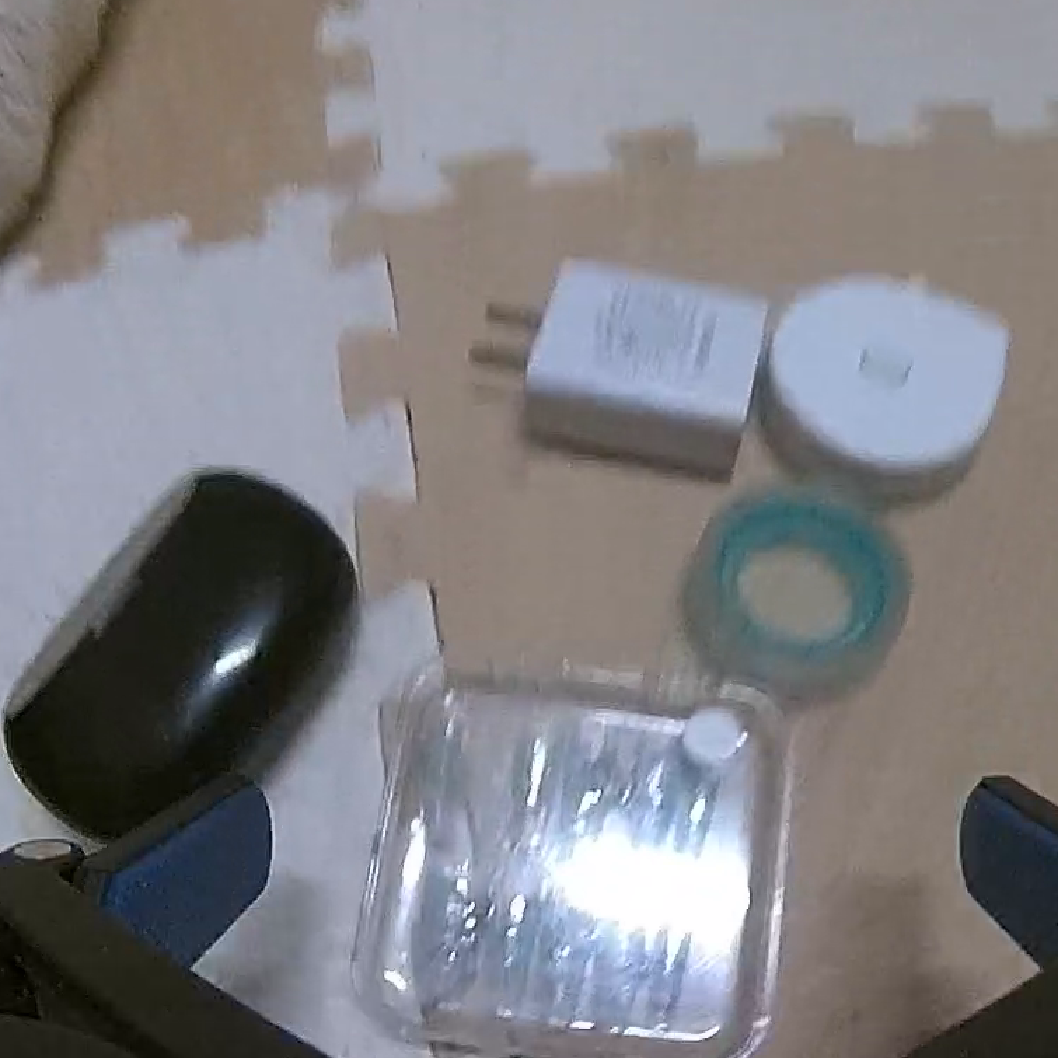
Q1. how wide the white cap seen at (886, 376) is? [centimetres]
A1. 5.1 cm

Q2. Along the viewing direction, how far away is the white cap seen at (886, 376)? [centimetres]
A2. 22.1 cm

